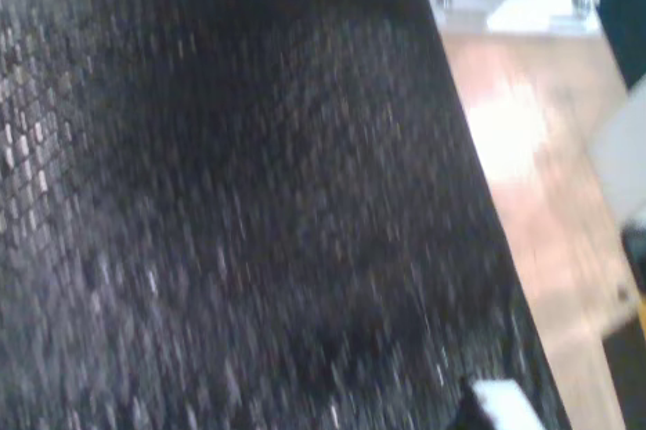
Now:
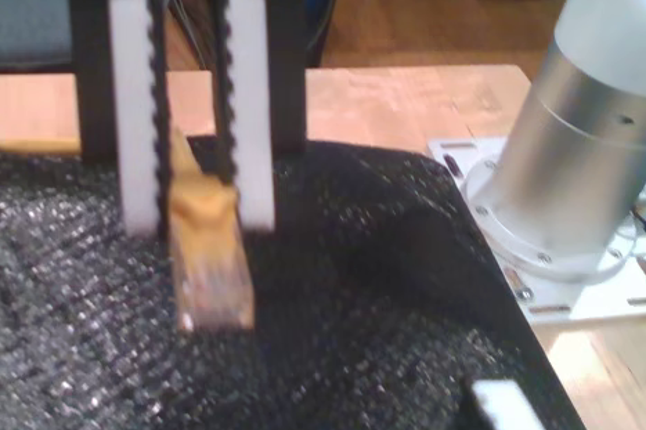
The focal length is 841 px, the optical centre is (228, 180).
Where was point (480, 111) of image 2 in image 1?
out of view
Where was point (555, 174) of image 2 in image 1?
out of view
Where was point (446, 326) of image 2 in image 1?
[347, 0]
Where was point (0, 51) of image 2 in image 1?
out of view
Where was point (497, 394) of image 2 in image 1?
on the gripper
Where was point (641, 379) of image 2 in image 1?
[539, 89]
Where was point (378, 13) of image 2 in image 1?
out of view
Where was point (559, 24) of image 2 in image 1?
out of view
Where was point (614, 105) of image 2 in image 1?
out of view
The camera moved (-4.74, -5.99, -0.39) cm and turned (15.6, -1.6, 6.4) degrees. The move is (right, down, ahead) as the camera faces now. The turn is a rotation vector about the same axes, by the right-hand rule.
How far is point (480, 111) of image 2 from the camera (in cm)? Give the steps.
In image 1: out of view, so can't triangulate
Depth by eye ≈ 73.8 cm
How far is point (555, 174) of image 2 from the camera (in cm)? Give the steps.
In image 1: out of view, so can't triangulate
Depth by eye ≈ 56.4 cm
